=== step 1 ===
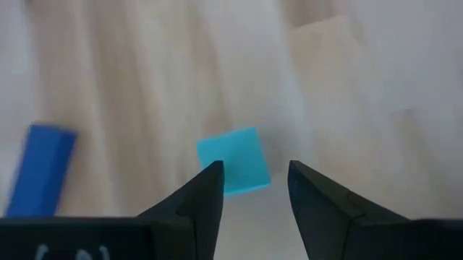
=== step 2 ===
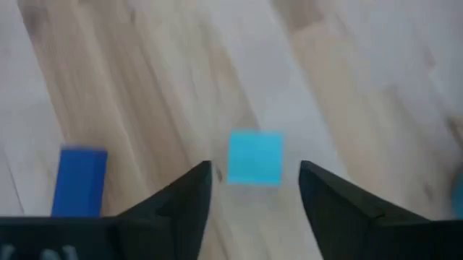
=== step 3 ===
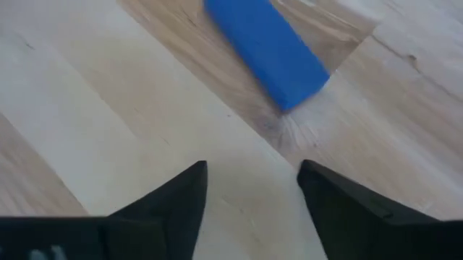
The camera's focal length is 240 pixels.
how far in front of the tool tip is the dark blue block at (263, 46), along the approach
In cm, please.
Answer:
1 cm.
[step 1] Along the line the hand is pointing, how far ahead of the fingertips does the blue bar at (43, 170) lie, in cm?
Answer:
3 cm.
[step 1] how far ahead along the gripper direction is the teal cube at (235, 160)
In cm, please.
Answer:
1 cm.
